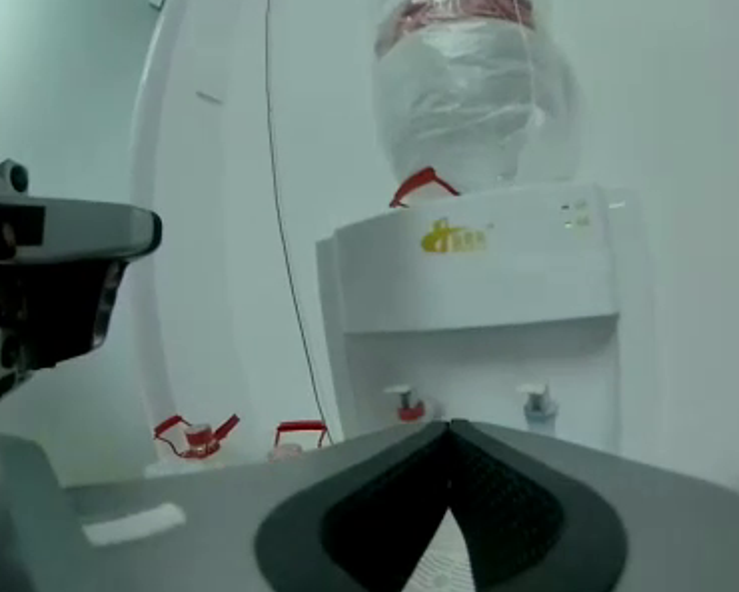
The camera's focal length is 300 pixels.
Where along the depth axis is the red tap near (406, 405), counting from the camera?

252mm

Roughly how much farther back than the surface at (552, 399) is the surface at (358, 19)?

375mm

What distance separates the surface at (692, 111) from the camera?

233mm

